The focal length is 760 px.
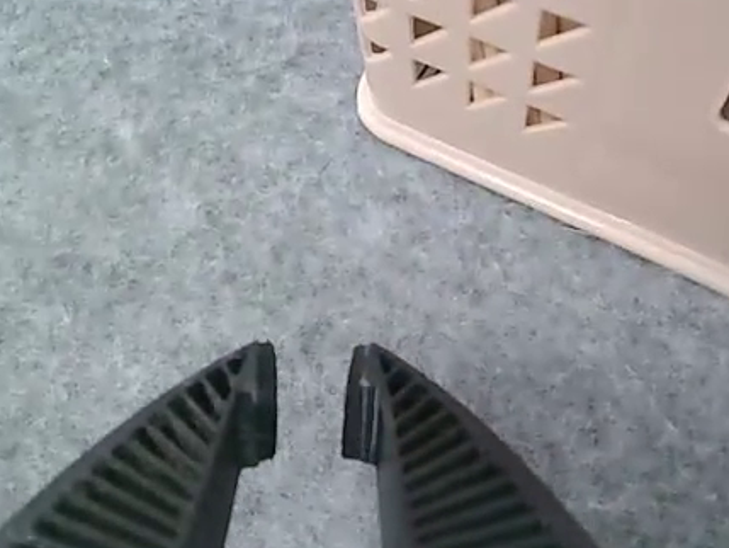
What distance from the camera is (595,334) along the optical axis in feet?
0.64

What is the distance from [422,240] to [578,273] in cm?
4.2

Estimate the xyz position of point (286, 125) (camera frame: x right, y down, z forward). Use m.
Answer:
(-0.024, -0.045, 0.231)

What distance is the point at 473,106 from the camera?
193mm

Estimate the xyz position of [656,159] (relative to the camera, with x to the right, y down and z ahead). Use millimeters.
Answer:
(64, -25, 170)

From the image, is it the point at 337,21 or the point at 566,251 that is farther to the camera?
the point at 337,21

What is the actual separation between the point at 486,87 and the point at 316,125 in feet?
0.21

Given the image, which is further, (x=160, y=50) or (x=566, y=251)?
(x=160, y=50)

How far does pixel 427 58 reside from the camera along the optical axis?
0.613 ft

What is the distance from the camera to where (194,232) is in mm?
218

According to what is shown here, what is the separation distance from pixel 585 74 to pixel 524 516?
0.10 meters

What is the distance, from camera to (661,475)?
178 mm

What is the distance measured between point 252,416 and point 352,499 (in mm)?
72

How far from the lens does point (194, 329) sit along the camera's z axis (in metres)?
0.20

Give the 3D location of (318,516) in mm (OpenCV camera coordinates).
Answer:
(-11, 56, 181)

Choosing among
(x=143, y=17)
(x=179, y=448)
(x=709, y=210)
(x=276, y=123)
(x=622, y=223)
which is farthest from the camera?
(x=143, y=17)

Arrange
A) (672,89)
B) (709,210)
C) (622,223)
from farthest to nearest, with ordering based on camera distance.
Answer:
(622,223) → (709,210) → (672,89)

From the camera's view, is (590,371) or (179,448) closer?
(179,448)

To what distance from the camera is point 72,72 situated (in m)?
0.25

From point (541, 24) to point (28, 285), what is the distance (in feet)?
0.50

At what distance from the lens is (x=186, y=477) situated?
0.327 ft

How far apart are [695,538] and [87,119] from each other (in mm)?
203

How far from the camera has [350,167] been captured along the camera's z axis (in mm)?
222
